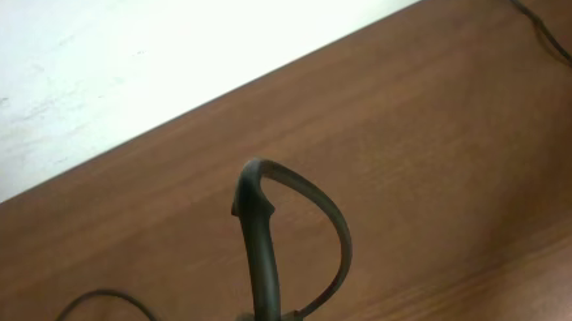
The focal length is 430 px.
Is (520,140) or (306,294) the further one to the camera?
(520,140)

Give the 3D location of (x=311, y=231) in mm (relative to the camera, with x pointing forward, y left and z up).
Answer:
(559, -33, -95)

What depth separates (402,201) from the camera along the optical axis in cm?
55.9

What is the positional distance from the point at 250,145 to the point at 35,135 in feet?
0.960

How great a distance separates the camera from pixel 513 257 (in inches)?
20.05

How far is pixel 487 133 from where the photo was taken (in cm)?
58.7

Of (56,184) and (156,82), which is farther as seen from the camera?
(56,184)

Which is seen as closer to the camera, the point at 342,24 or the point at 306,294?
the point at 306,294

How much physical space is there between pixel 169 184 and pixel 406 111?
1.183 feet

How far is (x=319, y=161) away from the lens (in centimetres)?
60.2

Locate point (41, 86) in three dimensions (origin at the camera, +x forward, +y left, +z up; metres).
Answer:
(0.509, 0.296, 0.089)

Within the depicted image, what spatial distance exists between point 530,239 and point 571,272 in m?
0.055

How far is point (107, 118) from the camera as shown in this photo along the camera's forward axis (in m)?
0.602

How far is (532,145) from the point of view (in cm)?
57.0

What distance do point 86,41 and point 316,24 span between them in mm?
320

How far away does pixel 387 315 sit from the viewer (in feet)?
1.638

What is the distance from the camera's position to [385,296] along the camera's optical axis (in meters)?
0.509
